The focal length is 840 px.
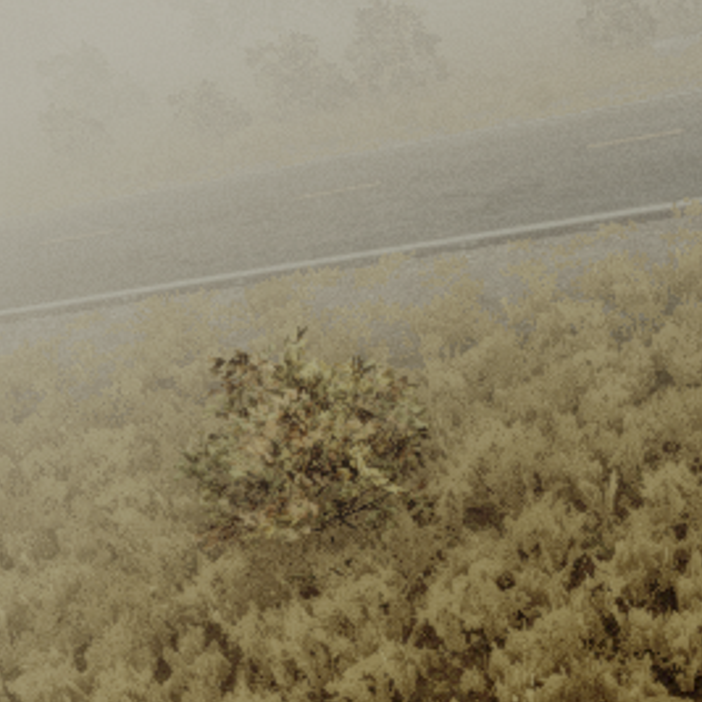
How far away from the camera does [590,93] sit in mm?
21137

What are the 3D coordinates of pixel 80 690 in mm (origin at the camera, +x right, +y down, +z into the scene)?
(-2012, 2553, 6529)

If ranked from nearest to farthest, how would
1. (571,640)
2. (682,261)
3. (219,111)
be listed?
(571,640)
(682,261)
(219,111)

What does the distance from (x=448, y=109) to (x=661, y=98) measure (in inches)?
232

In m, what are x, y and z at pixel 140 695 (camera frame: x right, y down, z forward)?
(-1.49, 2.48, 6.20)

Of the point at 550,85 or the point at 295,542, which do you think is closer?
the point at 295,542

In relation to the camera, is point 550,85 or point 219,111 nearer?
point 550,85

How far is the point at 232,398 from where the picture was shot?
6970mm

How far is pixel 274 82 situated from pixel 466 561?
21311 mm

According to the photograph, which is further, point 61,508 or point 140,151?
point 140,151

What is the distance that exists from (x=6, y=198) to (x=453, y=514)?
71.2 ft

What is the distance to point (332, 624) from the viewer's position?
647 cm

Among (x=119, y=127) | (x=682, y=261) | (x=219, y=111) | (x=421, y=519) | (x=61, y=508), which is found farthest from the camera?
(x=119, y=127)

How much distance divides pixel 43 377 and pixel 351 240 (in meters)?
5.35

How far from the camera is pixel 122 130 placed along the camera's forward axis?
33129 mm

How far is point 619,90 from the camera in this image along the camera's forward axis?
20.3 m

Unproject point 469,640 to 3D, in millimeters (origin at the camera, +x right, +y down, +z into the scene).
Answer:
(911, 2182, 6310)

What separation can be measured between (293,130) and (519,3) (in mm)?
20428

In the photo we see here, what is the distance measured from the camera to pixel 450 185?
1555cm

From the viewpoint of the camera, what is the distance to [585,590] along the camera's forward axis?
6050 millimetres

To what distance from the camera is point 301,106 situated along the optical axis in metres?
27.9
